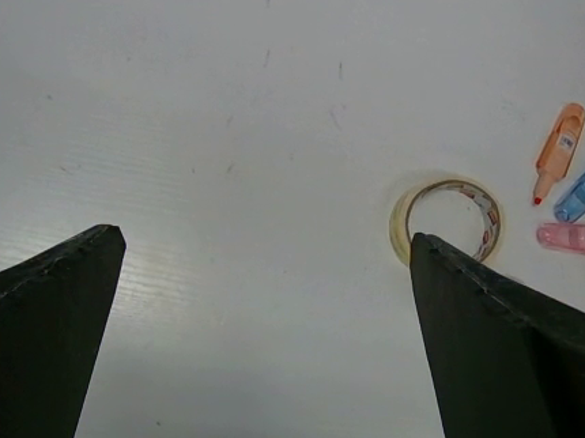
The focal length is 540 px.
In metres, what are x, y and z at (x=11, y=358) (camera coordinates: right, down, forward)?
(-0.049, 0.024, 0.094)

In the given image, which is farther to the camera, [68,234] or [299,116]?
[299,116]

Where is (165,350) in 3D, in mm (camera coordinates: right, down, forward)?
(-86, 89, 368)

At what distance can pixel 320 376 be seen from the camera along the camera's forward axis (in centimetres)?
39.4

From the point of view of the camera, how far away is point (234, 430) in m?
0.371

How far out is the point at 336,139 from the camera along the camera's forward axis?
1.424 ft

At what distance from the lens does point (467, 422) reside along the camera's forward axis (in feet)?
0.350

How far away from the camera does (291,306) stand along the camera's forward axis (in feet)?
1.305

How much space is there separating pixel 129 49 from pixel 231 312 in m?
0.213

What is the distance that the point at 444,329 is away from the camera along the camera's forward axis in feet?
0.393

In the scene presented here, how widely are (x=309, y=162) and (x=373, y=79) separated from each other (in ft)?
0.325

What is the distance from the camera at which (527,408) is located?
8.0 centimetres

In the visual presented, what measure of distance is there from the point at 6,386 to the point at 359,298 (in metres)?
0.338

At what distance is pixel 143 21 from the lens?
40.8cm

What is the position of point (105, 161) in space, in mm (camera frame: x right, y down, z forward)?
(-135, -42, 380)

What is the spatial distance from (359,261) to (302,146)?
101 millimetres

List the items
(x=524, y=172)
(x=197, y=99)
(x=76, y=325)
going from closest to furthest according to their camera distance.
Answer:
(x=76, y=325)
(x=197, y=99)
(x=524, y=172)

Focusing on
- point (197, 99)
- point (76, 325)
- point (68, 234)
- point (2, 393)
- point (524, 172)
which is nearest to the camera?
point (2, 393)

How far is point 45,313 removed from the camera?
0.106 meters

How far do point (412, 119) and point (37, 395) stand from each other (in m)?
0.404

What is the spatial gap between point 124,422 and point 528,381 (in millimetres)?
327

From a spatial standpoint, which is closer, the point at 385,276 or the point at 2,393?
the point at 2,393
